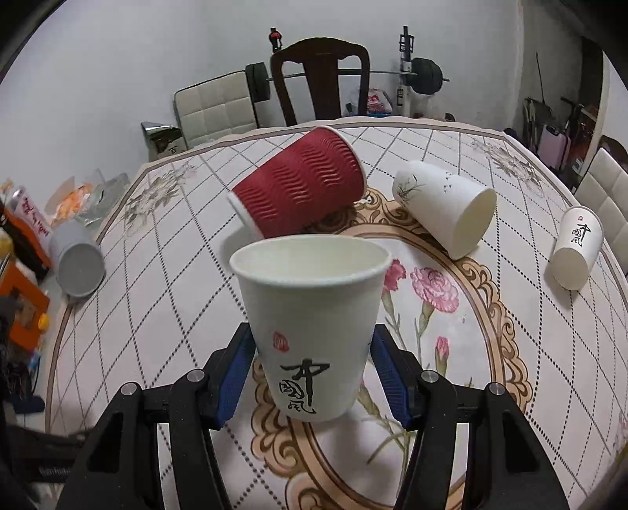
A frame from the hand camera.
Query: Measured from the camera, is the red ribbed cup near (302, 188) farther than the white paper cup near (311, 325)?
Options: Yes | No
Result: Yes
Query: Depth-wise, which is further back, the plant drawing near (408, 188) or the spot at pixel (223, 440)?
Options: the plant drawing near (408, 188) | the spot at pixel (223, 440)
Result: the plant drawing near (408, 188)
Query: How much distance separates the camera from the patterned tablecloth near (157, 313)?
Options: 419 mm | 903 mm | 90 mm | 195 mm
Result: 195 mm
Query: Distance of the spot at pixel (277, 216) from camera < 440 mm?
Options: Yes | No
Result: Yes
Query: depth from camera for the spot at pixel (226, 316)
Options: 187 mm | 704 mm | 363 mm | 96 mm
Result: 187 mm
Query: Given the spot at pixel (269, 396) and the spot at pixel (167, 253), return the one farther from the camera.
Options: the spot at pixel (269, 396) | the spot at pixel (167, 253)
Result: the spot at pixel (167, 253)
